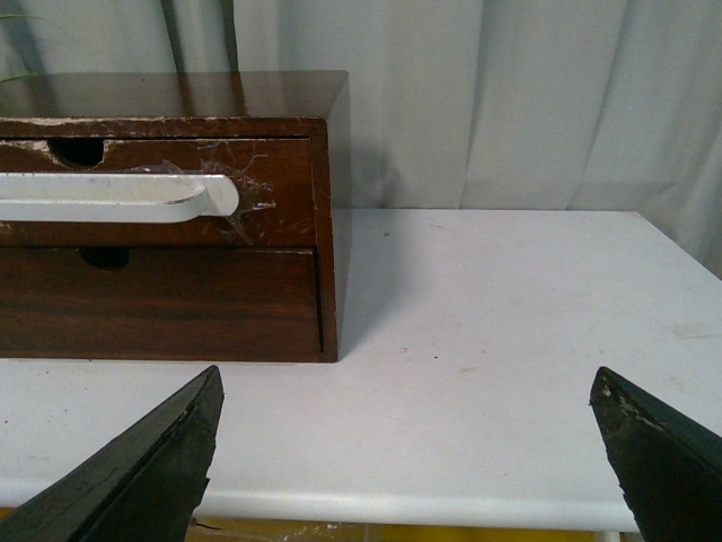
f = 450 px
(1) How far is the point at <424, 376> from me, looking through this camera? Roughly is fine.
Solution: I'd estimate 38 centimeters.
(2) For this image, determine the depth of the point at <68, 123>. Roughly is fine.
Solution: Approximately 29 centimeters.
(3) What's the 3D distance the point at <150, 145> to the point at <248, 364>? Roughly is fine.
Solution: About 19 centimeters, straight-line.
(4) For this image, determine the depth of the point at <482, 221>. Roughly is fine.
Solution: About 63 centimeters.
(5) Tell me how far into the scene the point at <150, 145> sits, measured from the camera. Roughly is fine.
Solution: Somewhere near 30 centimeters.
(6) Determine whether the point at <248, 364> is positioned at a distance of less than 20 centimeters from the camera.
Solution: No.
